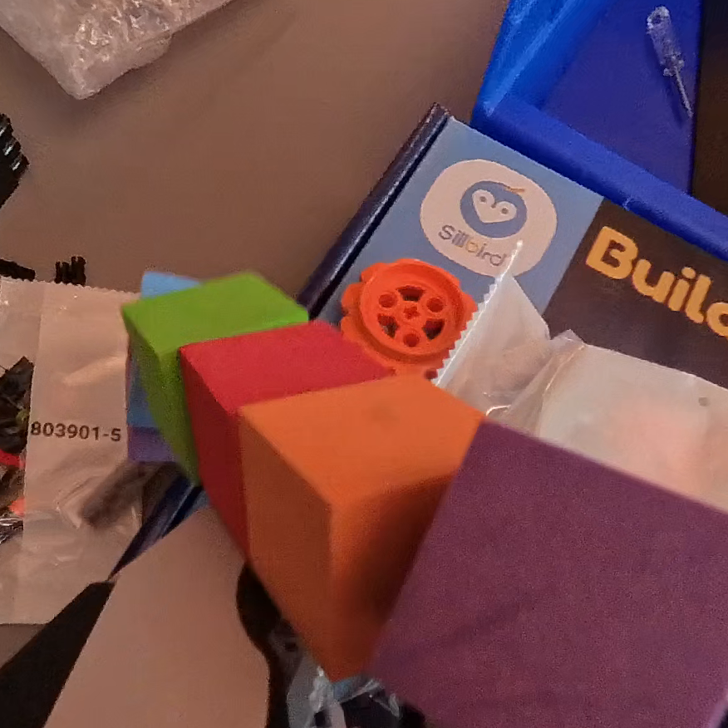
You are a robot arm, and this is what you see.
**Need depth of the surface at (54, 652) from the camera.**
7.5 centimeters

**What's the spatial distance between the surface at (592, 228) and the surface at (317, 400)?**
18.0 centimeters

**How far into the scene is the surface at (437, 446), counting from the camera?**
7.5 centimeters

**between the surface at (592, 228) and the surface at (549, 415) which is further from camera**
the surface at (592, 228)

**How far off is the surface at (250, 703) from whoever took this picture?**
6.9 centimeters

**From the surface at (437, 446), how far is the surface at (250, 703)?**
3.6 centimeters

**Could you estimate how far the surface at (317, 400) is from the camera?**
8.5 centimeters

